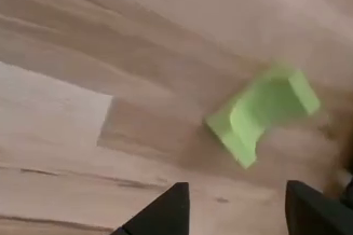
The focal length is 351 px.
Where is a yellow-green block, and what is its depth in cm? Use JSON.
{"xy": [263, 111], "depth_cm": 22.1}
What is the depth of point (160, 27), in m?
0.194
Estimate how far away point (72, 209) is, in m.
0.220
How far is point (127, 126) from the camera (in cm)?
21.0
